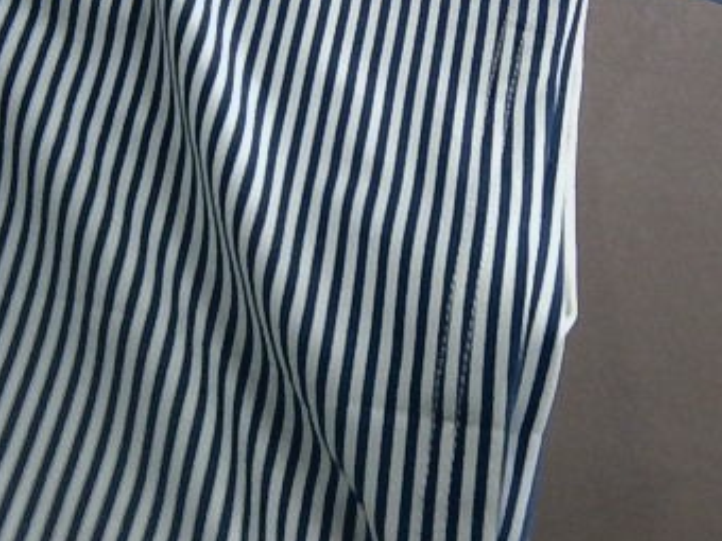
Operator: What's the camera depth reading for the point at x=56, y=474?
Robot: 26.4 cm
Operator: What's the camera depth reading for the point at x=463, y=382?
Robot: 27.9 cm
Operator: What's the camera depth reading for the point at x=697, y=228?
Robot: 31.2 cm
Operator: What's the camera depth reading for the point at x=593, y=465?
Robot: 29.1 cm
Operator: What's the camera depth reading for the point at x=447, y=283?
Robot: 28.4 cm
